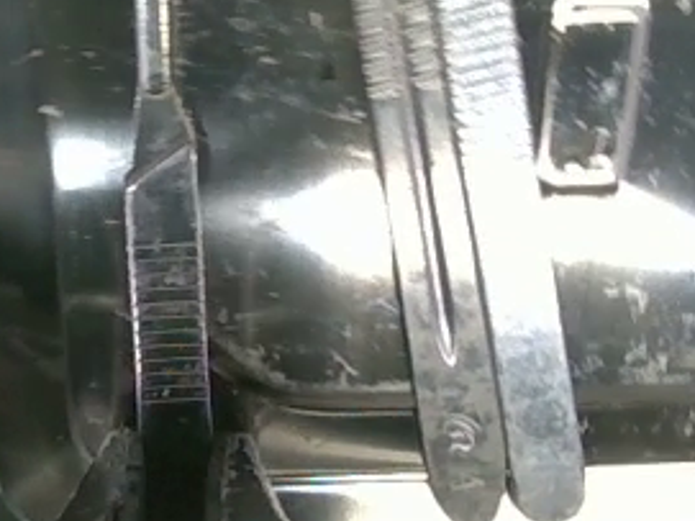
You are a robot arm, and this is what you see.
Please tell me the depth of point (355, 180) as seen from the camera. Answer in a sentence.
From the lens, point (355, 180) is about 13.3 cm away.

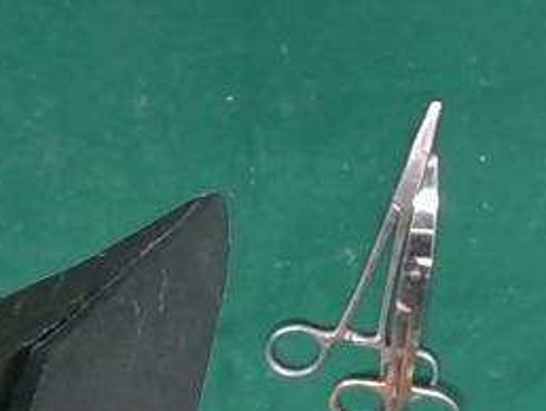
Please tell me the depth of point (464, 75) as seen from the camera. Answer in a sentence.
From the lens, point (464, 75) is about 26.3 cm away.

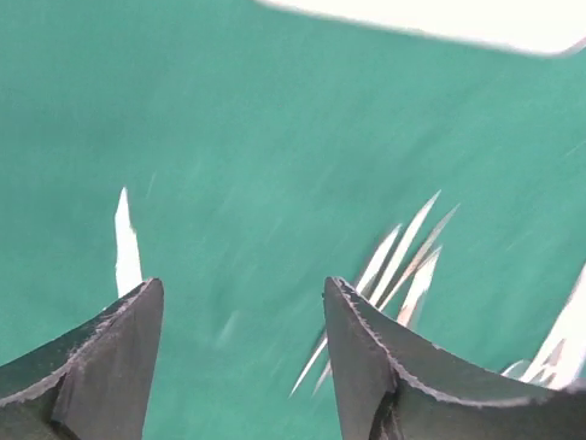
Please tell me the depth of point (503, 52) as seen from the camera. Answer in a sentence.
From the lens, point (503, 52) is about 31.5 cm away.

